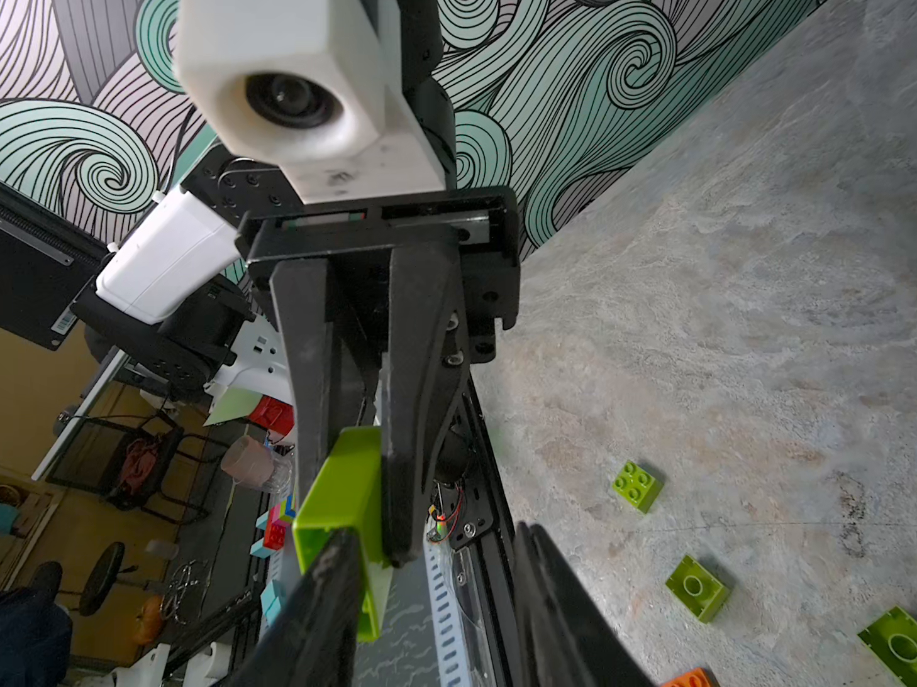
The lime green lego brick at pixel 912,654, left of the hand or right of it?
=> Confirmed: right.
Please report the up or down distance, in the wrist camera image, between the gripper's pointing line and the lime green lego brick at pixel 912,654. In mm, please.
=> I'd say 201 millimetres down.
What's the along-axis gap between the gripper tips and the lime green lego brick at pixel 912,654 (mm)?
=> Roughly 80 millimetres ahead of the tips.
